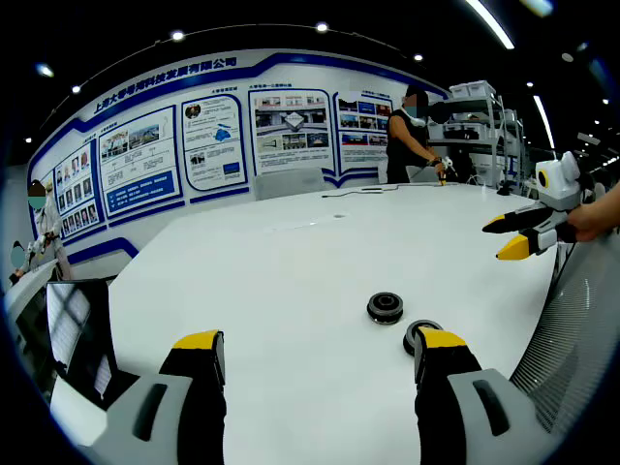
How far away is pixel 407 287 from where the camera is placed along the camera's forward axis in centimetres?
27.4

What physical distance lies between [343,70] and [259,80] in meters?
1.101

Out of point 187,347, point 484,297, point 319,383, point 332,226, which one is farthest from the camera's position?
point 332,226

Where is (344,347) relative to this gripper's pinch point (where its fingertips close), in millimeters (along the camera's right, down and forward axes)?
(26, 55, 75)

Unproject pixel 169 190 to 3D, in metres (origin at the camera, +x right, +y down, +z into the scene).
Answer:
(-1.588, -0.513, 1.759)

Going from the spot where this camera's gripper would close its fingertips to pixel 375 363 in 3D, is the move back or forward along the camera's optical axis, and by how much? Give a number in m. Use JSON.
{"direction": "forward", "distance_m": 0.049}

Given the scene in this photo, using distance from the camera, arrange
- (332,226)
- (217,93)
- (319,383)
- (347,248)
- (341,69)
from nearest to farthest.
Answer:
(319,383) < (347,248) < (332,226) < (217,93) < (341,69)

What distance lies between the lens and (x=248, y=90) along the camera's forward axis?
171.7 centimetres

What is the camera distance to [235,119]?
1.793 meters

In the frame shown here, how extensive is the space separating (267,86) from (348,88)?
1021 mm

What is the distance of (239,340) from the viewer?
204mm

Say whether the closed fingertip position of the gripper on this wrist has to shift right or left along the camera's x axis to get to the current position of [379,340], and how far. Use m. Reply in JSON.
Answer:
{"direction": "right", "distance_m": 0.064}

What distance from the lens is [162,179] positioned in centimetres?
168.6

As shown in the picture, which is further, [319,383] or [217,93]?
[217,93]

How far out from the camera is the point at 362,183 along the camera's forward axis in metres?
2.629

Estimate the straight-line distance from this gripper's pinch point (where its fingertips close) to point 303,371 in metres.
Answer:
0.086

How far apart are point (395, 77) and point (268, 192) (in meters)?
2.849

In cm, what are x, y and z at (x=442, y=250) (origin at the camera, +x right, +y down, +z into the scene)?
(26.2, 2.6, 36.7)

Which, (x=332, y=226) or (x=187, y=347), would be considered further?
(x=332, y=226)

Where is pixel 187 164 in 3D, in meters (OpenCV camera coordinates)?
(-1.358, -0.778, 1.757)

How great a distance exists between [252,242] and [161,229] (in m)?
2.091

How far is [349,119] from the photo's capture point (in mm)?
2243

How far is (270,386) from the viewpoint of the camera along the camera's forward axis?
149 millimetres

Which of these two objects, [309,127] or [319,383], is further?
[309,127]

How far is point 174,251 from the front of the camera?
0.490m

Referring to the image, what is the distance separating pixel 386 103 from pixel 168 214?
3.148 metres

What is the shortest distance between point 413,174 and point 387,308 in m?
1.583
